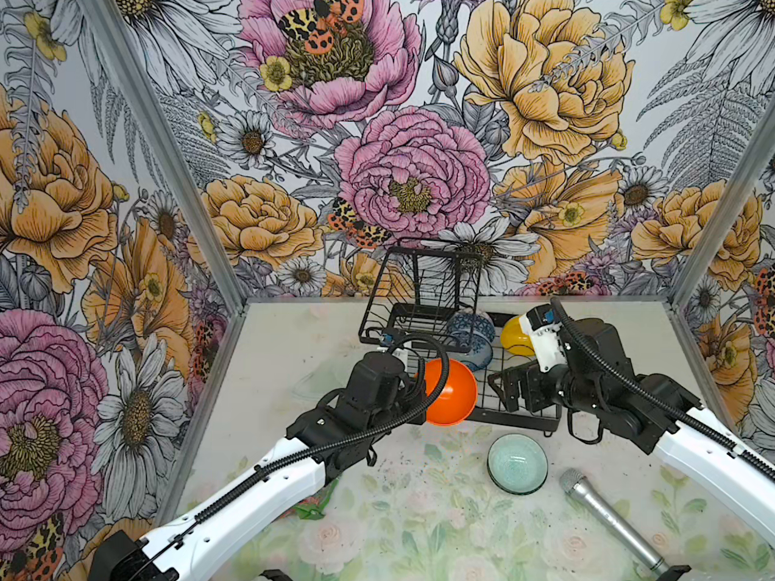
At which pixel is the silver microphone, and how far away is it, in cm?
(574, 480), 88.0 cm
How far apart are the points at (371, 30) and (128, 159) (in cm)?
50.0
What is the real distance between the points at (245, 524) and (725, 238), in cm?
114.7
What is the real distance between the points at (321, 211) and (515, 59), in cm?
51.9
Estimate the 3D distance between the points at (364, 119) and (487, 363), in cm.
57.4
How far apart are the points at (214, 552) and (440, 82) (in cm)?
83.5
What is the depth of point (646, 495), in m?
0.90
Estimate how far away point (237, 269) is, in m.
1.21
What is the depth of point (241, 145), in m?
0.95
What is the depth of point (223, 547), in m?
0.45
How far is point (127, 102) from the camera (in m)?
0.84
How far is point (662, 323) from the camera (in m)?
1.22
